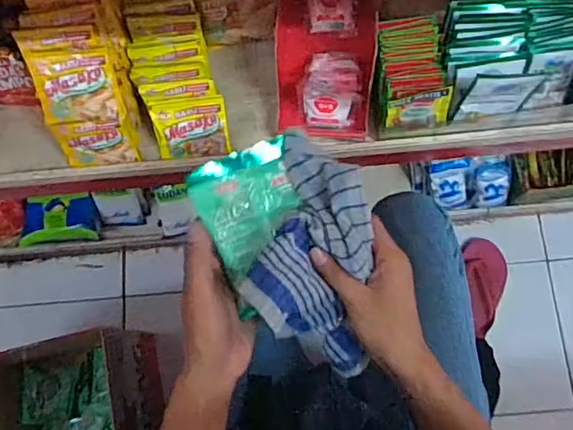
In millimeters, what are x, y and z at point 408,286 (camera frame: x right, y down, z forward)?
(110, 65, 465)

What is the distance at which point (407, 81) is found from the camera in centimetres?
56.9

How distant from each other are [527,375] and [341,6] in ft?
2.768

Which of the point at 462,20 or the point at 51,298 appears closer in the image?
the point at 462,20

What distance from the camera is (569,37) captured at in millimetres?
566

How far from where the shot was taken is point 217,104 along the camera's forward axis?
612 millimetres

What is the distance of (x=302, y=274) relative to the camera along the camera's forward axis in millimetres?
441

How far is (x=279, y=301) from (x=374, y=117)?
0.300m

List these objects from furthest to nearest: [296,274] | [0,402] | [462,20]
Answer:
[0,402]
[462,20]
[296,274]

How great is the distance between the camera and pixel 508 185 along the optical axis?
0.992 meters

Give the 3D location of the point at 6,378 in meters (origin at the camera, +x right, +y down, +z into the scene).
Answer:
(-0.488, 0.284, 0.909)

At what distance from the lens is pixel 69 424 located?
1.025m

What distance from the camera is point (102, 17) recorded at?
0.581 m

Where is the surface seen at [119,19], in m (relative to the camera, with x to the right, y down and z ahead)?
(-0.199, -0.234, 0.623)

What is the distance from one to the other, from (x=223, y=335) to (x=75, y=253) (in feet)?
2.558

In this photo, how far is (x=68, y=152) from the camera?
0.636 m

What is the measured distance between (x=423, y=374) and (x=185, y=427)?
21.1cm

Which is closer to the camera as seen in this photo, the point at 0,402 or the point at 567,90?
the point at 567,90

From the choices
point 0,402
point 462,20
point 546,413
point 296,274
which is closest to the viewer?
point 296,274

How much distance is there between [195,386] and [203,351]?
0.031m

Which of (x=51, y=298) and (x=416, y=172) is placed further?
(x=51, y=298)

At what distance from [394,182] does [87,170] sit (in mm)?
634

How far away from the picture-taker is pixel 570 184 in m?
0.965
